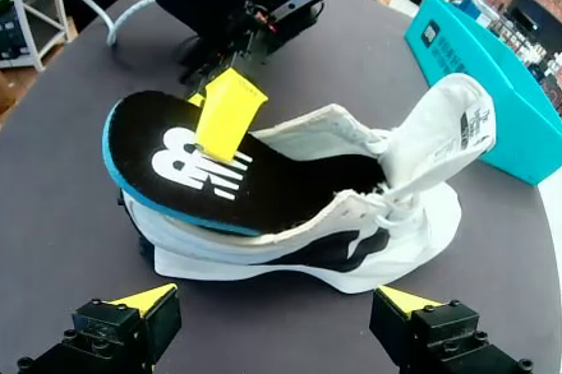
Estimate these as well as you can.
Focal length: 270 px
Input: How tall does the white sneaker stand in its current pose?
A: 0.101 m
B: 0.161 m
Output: B
